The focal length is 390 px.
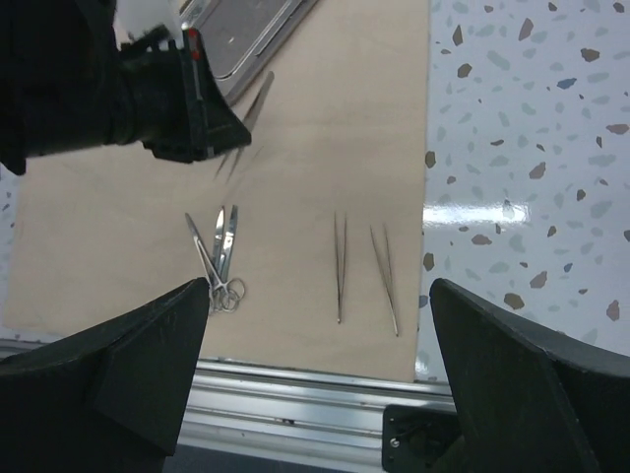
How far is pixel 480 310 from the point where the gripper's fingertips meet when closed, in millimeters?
62

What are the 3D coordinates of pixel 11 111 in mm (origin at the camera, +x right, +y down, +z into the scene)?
(-161, -67, 198)

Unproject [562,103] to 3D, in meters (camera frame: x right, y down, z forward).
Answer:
(0.265, -0.153, 0.423)

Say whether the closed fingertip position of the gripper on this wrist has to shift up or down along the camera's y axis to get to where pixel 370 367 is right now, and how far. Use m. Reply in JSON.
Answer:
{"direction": "down", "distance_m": 0.124}

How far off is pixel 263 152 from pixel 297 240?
0.126 metres

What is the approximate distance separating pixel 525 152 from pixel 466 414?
0.393 meters

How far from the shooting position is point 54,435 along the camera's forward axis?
6.5 centimetres

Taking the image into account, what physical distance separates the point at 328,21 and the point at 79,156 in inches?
16.22

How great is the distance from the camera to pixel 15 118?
7.89 inches

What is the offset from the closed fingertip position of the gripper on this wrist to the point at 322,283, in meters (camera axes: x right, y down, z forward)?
(0.001, 0.031, 0.316)

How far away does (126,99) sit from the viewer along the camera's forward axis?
249mm

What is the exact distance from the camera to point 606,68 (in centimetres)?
41.5

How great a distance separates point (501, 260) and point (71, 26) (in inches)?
16.35

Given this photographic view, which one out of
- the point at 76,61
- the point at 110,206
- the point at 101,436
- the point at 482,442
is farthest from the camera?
the point at 110,206

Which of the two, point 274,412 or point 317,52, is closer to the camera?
point 274,412

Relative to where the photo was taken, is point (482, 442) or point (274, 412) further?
point (274, 412)

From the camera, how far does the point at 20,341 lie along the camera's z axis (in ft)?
1.875

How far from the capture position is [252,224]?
49.5 cm

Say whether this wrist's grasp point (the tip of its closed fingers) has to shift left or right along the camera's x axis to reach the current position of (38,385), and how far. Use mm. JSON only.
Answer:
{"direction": "left", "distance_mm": 44}

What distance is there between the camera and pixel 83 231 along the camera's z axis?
0.560 meters

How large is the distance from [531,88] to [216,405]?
0.531m

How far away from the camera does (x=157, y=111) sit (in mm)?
268

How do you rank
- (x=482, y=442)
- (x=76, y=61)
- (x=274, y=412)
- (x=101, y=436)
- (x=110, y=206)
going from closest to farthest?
(x=101, y=436) < (x=482, y=442) < (x=76, y=61) < (x=274, y=412) < (x=110, y=206)

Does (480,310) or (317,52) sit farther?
(317,52)

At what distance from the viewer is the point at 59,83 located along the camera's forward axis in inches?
7.87

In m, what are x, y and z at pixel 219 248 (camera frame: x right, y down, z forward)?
(-0.135, 0.008, 0.503)

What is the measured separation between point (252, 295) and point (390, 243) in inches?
7.16
